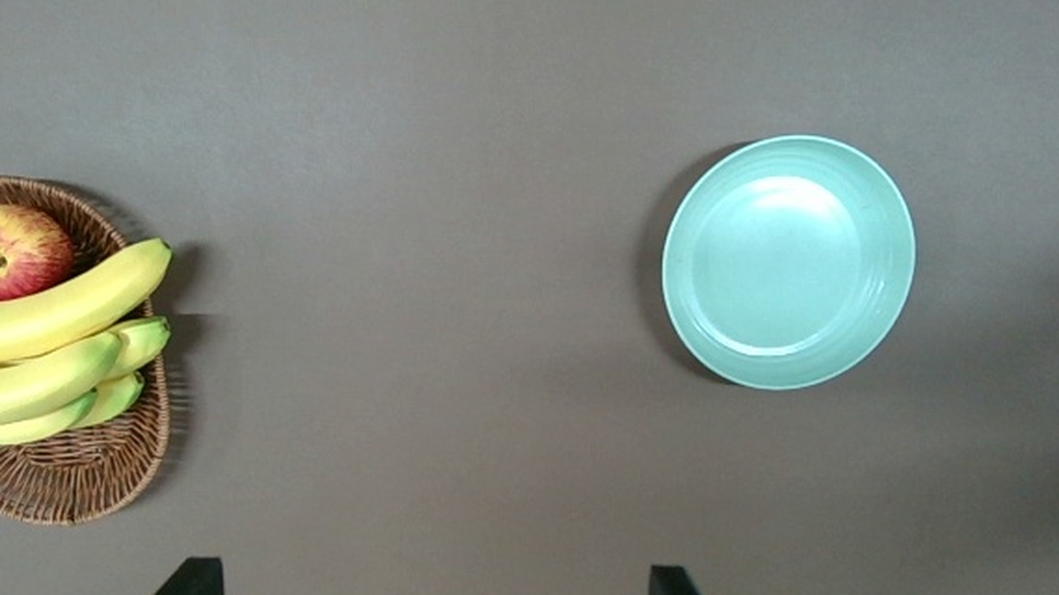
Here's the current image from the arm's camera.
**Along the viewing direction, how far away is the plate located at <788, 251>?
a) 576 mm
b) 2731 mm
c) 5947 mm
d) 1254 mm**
a) 576 mm

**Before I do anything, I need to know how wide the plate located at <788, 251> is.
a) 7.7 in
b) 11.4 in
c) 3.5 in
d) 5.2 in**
a) 7.7 in

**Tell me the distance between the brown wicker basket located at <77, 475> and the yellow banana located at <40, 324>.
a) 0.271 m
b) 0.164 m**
b) 0.164 m

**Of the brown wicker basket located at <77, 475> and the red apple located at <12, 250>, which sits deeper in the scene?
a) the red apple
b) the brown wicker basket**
b) the brown wicker basket

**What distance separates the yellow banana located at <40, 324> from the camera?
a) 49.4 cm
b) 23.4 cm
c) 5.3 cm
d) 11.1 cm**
a) 49.4 cm

